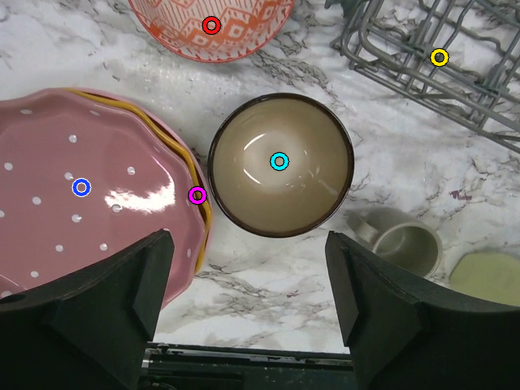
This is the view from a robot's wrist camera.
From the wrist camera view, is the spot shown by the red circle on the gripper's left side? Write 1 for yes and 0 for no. 1
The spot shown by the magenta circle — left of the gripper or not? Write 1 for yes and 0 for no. 1
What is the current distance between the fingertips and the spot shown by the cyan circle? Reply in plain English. Looks like 16.5 centimetres.
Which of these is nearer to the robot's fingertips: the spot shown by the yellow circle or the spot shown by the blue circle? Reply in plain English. The spot shown by the blue circle.
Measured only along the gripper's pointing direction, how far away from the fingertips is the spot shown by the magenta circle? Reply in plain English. Estimated 8.2 centimetres.
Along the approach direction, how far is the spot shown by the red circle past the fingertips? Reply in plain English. The spot shown by the red circle: 18.8 centimetres.
